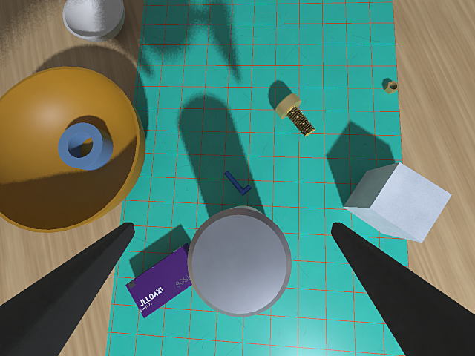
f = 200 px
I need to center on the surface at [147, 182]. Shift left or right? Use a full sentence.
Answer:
The surface at [147, 182] lies to the gripper's left.
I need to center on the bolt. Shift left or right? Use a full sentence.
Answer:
The bolt lies to the gripper's right.
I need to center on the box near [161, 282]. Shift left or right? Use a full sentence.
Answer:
The box near [161, 282] lies to the gripper's left.
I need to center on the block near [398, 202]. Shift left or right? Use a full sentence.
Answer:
The block near [398, 202] lies to the gripper's right.
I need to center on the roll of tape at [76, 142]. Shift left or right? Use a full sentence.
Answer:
The roll of tape lies to the gripper's left.
